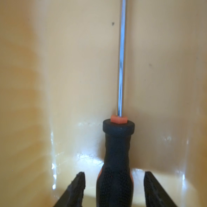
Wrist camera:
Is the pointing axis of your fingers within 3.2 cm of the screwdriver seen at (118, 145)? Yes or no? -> Yes.
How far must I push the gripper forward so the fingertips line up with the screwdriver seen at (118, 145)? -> 1.0 cm.
